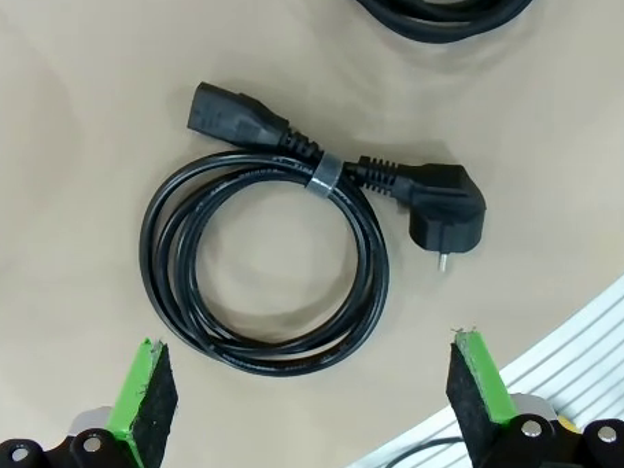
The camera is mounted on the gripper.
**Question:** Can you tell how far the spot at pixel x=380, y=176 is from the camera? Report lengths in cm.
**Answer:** 22.8

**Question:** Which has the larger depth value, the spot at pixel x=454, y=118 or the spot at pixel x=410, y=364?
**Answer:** spot at pixel x=410, y=364

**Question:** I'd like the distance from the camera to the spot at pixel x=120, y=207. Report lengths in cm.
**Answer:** 24.5

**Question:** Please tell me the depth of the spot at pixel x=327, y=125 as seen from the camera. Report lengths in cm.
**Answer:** 23.9

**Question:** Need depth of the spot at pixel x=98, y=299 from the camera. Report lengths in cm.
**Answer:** 26.1

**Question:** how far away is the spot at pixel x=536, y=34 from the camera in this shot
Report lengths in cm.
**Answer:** 23.1

